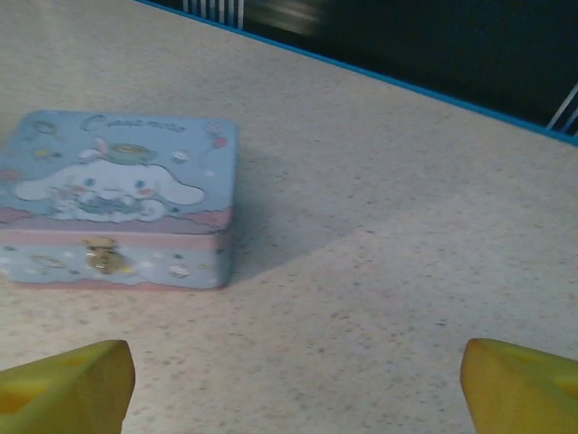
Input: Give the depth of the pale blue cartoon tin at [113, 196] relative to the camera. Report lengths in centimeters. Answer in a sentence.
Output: The depth is 26.4 cm.
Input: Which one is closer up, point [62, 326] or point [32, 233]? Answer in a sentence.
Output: Point [32, 233] sits closer.
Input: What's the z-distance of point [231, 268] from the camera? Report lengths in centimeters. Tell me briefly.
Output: Around 32.3 cm.
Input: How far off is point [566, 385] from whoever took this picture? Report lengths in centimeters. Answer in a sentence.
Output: The depth is 7.0 cm.
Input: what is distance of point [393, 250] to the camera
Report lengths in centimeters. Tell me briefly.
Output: 35.3 cm.
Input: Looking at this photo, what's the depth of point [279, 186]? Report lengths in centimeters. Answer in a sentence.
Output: That's 39.3 cm.
